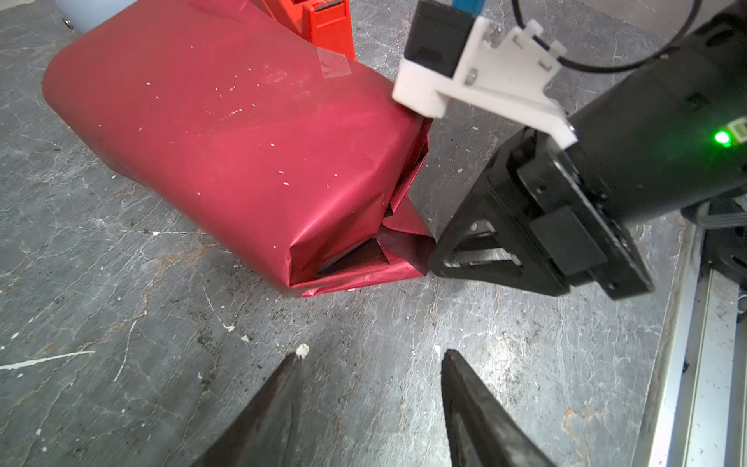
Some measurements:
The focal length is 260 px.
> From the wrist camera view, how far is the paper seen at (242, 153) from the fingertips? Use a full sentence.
The paper seen at (242, 153) lies roughly 0.116 meters from the fingertips.
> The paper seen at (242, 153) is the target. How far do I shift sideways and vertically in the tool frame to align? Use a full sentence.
The alignment correction needed for the paper seen at (242, 153) in the gripper's own frame is 0.067 meters left and 0.057 meters up.
